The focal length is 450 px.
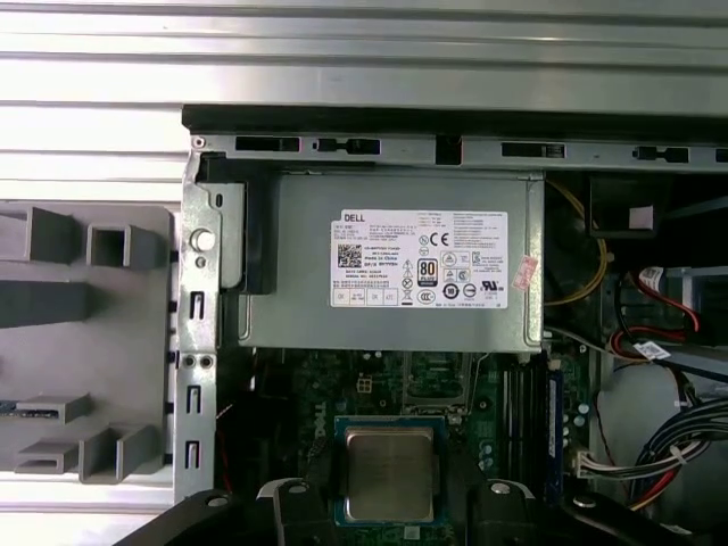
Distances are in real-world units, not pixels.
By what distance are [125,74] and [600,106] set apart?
1.266 ft

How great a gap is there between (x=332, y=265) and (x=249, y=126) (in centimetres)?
6.7

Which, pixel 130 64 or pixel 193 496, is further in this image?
pixel 130 64

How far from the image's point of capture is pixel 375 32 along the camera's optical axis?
362 mm

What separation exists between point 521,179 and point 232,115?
12.7cm

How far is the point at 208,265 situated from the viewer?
0.604ft

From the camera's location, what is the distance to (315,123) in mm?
185

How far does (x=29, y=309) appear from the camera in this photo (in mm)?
290

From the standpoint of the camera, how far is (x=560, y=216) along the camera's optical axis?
35.1 centimetres

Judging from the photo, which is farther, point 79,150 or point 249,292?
point 79,150

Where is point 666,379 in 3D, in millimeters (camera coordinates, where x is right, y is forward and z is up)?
(237, 348, -78)

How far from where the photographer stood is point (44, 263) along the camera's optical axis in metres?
0.348

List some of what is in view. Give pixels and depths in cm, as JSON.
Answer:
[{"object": "grey power supply", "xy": [398, 262], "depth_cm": 19.8}, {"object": "cpu", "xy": [389, 469], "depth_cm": 15.1}, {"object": "green motherboard", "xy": [375, 388], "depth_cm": 33.7}]

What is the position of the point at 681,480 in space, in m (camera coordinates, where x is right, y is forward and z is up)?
(0.249, 0.348, -0.157)

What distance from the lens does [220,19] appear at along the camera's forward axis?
36.2cm

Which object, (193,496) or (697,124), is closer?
(193,496)

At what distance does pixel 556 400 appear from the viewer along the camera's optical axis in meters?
0.309

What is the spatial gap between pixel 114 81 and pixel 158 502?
338 millimetres
